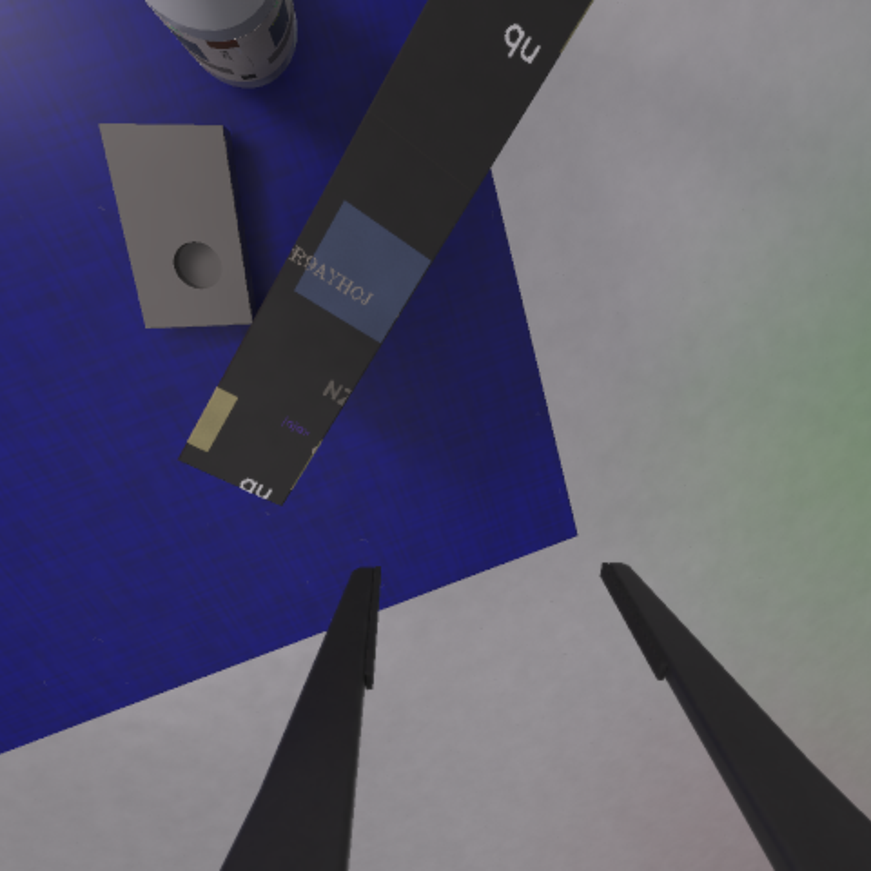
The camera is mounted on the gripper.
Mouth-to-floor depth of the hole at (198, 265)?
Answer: ~1.1 centimetres
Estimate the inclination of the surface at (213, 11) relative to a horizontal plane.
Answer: ~55°
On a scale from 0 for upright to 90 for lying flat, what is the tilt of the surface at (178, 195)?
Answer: ~90°
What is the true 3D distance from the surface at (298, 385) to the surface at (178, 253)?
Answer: ~18.5 centimetres
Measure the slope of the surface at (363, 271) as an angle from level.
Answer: ~0°
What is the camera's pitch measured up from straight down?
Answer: ~24°
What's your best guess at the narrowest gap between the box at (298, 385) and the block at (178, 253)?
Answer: ~0.7 centimetres
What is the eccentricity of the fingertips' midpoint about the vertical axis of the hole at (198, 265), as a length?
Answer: ~13.8 centimetres
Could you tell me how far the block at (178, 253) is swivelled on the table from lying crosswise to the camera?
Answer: ~89°
